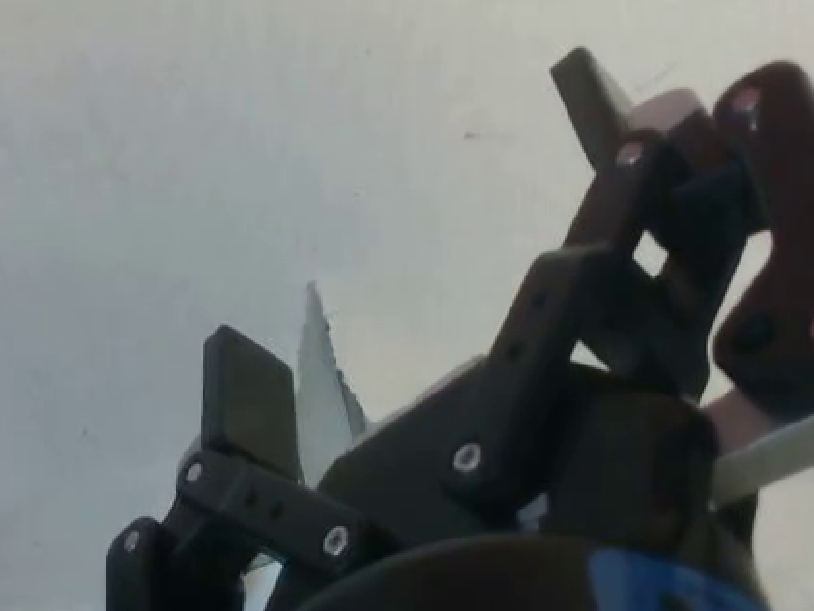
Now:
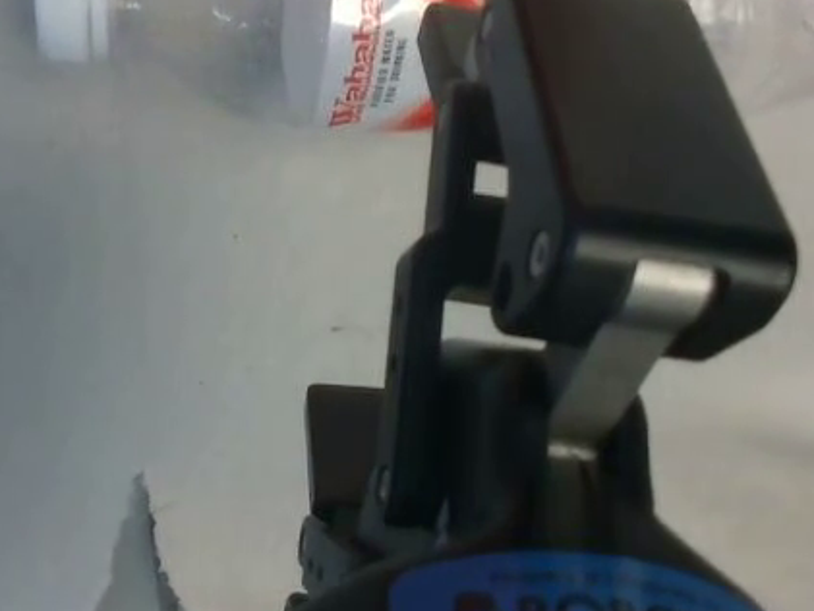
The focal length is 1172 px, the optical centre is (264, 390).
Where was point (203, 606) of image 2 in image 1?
[379, 404]
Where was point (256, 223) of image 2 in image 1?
[383, 37]
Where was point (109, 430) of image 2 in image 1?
[280, 240]
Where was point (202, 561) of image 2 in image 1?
[374, 363]
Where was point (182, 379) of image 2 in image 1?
[337, 190]
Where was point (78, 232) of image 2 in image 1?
[233, 58]
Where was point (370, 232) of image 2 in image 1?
[489, 39]
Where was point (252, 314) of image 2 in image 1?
[391, 124]
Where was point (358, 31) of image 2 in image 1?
out of view
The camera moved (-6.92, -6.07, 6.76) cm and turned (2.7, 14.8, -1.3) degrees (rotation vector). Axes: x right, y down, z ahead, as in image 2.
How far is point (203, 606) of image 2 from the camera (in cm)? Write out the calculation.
Same point in image 1: (379, 404)
Lens distortion: small
Corrected for the turn = (379, 404) rotated by (-2.7, -14.8, 1.3) degrees = (73, 459)
Parallax in y = 459 - 606 = -147 px
Pixels from centre = 459 - 390 = 69 px
Depth = (focal length · move down - pixels from centre · move ahead) / parallax = (1172 · (-6.07) - 69 · 6.76) / (-147) = (-7114.04 - 466.44) / (-147) = -7580.48 / (-147) = 51.6 cm
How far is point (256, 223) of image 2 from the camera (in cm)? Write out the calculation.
Same point in image 1: (383, 37)
Lens distortion: small
Corrected for the turn = (383, 37) rotated by (-2.7, -14.8, 1.3) degrees = (86, 94)
Parallax in x = 86 - 256 = -170 px
Pixels from centre = 86 - 264 = -178 px
Depth = (focal length · move right - pixels from centre · move ahead) / parallax = (1172 · (-6.92) - (-178) · 6.76) / (-170) = (-8110.24 - (-1203.28)) / (-170) = -6906.96 / (-170) = 40.6 cm
